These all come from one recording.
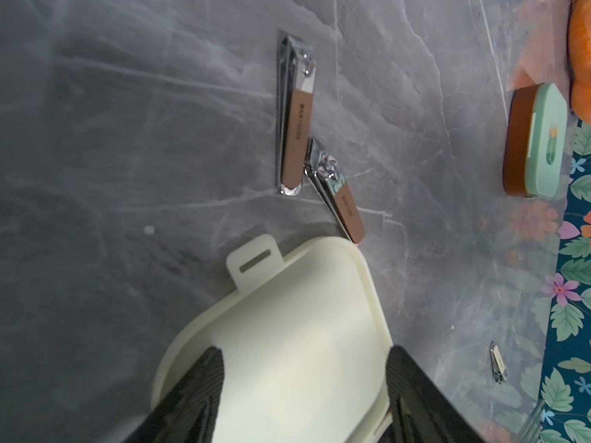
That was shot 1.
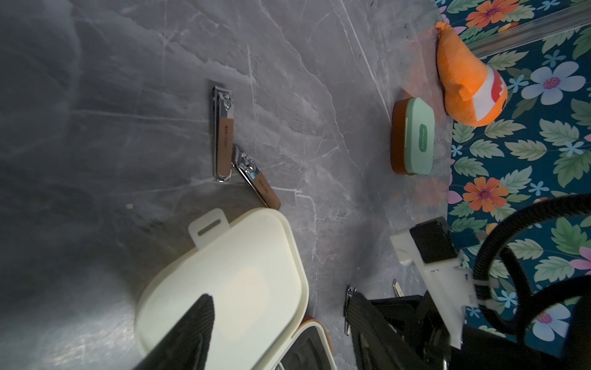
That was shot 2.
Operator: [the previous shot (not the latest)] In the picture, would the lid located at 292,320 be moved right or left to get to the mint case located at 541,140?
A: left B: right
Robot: B
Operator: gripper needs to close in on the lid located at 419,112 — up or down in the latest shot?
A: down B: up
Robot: B
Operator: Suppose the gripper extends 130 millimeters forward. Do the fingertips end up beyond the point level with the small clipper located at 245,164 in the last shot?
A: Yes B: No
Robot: A
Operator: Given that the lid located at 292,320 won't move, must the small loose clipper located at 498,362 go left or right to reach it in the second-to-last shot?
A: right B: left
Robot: B
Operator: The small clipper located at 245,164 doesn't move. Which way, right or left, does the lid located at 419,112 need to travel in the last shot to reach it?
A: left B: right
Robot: A
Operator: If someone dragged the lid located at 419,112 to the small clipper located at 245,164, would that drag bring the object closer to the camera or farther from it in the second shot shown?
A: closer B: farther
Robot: A
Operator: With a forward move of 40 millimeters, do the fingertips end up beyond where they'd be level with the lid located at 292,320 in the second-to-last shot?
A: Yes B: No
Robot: A
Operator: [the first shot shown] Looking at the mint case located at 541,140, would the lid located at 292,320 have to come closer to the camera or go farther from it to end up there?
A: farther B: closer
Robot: A
